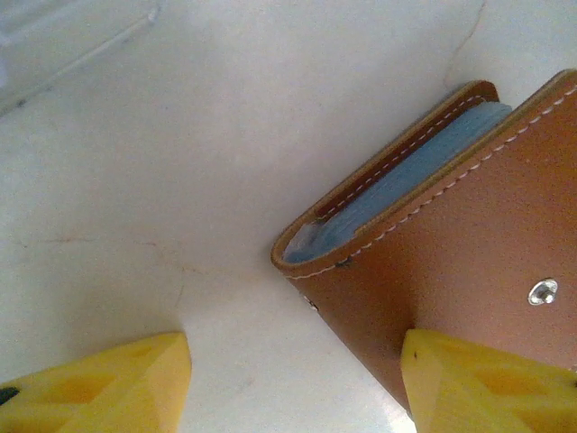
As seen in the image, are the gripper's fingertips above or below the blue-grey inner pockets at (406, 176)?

below

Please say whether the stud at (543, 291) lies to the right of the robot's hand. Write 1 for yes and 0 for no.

1

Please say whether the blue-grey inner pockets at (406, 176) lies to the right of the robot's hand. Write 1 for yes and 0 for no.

1

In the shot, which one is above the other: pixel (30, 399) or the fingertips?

the fingertips

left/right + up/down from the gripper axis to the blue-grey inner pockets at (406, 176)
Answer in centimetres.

right by 2.7, up by 4.4

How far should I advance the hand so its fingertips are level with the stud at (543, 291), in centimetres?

0.8

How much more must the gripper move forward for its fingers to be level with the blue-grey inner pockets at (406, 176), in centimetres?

1.2

